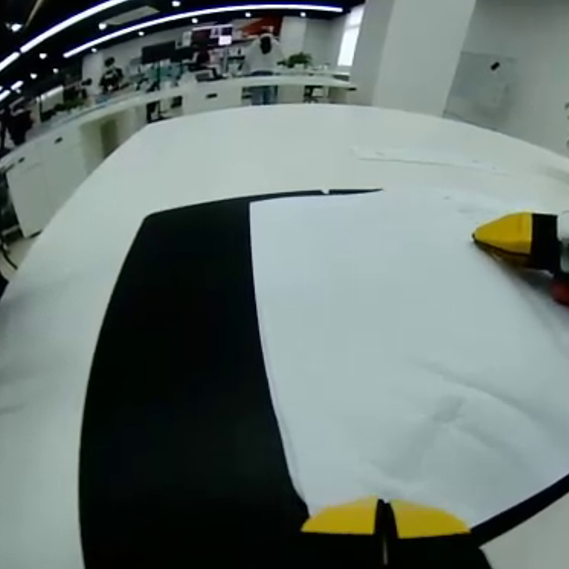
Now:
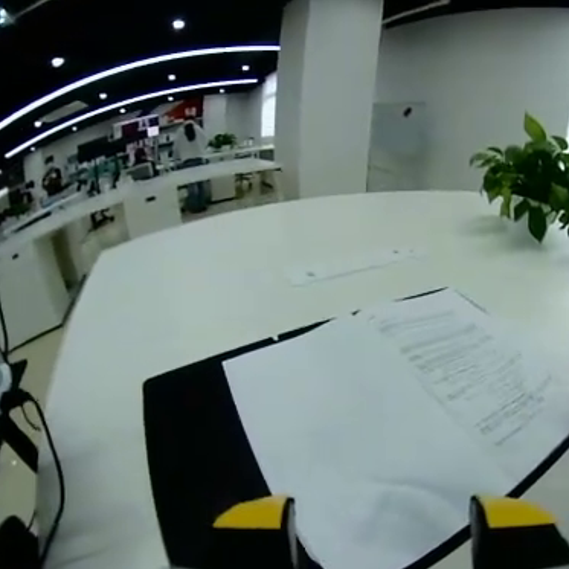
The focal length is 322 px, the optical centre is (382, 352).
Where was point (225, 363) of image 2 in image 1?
[253, 205]
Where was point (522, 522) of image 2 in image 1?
on the gripper
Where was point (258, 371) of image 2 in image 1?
[292, 217]
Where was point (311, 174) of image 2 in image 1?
[385, 103]
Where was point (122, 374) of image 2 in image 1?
[127, 211]
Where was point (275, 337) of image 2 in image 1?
[325, 191]
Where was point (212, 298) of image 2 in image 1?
[259, 155]
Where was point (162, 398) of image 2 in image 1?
[162, 233]
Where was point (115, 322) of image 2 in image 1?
[140, 171]
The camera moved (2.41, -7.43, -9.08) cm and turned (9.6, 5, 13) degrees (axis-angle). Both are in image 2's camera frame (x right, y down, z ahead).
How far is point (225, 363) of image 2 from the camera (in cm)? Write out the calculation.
Same point in image 1: (253, 205)
Lens distortion: too large to triangulate
Depth: about 35.7 cm
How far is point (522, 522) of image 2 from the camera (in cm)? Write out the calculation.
Same point in image 1: it moves with the camera, so can't triangulate
Depth: about 8.2 cm
